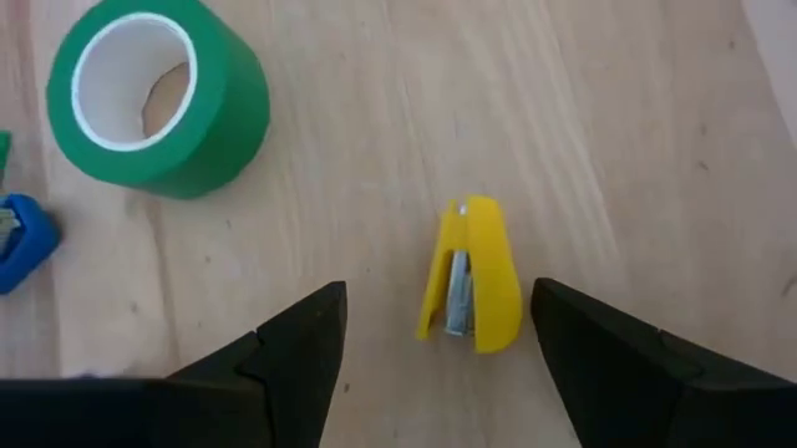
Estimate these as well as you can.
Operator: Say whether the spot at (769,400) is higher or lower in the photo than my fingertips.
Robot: lower
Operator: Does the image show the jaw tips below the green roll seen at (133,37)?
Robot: yes
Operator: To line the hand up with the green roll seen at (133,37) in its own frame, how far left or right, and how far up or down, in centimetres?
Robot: left 9.4 cm and up 6.7 cm
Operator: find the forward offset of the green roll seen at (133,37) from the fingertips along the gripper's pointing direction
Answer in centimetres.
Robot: 4.2 cm
